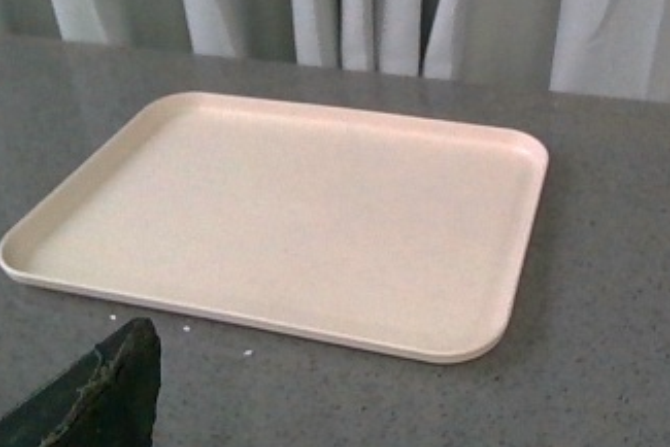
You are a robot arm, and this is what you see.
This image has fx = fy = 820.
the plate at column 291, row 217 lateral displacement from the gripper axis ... 4.0 in to the left
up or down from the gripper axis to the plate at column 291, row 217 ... down
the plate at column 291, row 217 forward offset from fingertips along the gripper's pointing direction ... 14.4 in
